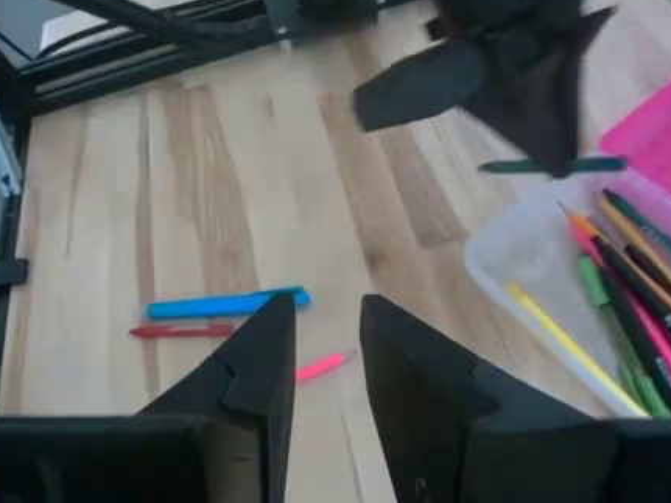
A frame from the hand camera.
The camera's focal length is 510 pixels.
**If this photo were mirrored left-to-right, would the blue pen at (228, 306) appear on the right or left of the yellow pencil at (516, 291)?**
Right.

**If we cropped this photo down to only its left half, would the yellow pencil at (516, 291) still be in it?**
No.

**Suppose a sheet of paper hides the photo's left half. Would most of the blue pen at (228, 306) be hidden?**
Yes.

